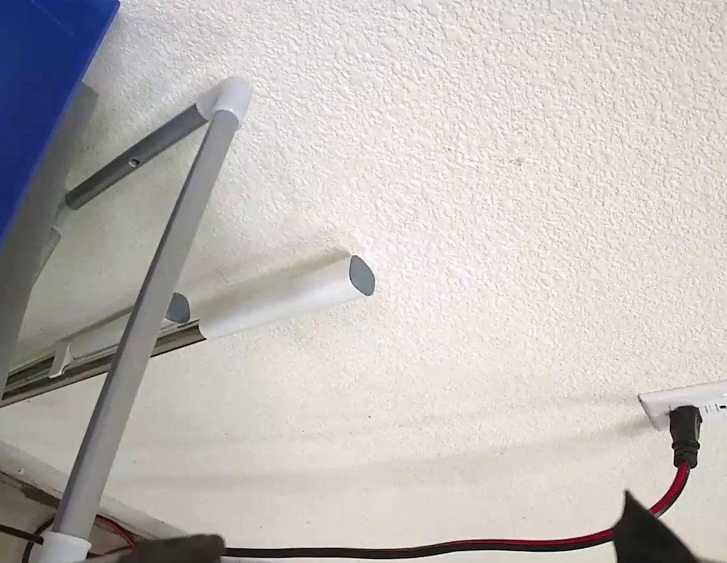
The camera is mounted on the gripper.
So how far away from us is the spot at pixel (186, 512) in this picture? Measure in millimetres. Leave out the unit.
1073
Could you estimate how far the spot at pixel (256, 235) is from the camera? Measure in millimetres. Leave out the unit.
501
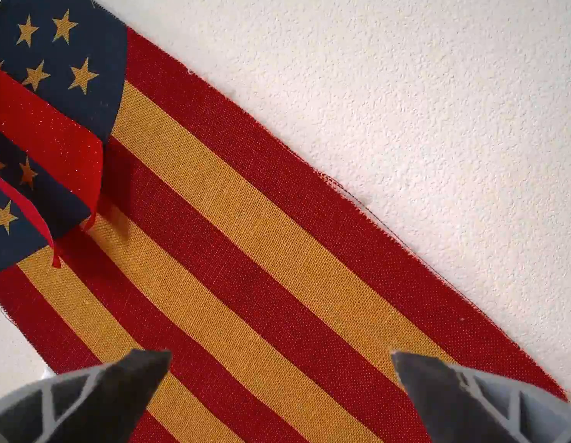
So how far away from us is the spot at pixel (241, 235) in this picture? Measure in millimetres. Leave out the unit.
331
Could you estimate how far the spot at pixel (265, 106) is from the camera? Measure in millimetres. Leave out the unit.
336
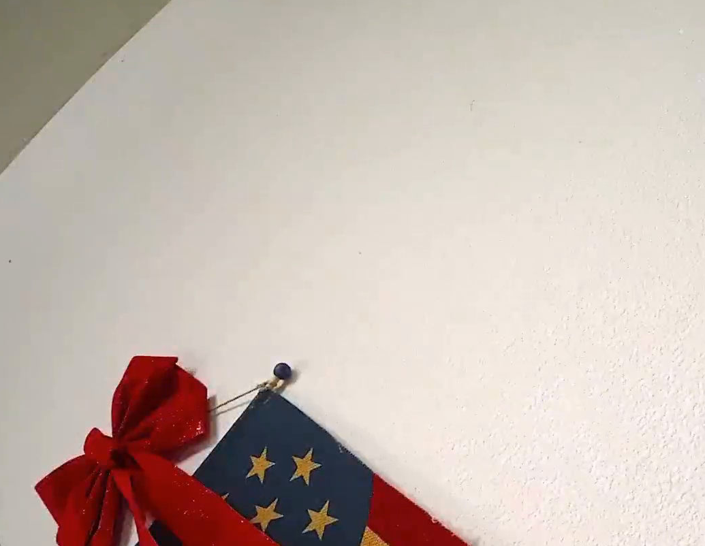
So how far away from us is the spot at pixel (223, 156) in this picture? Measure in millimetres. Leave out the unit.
1207
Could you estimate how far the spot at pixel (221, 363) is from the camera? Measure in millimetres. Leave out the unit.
870
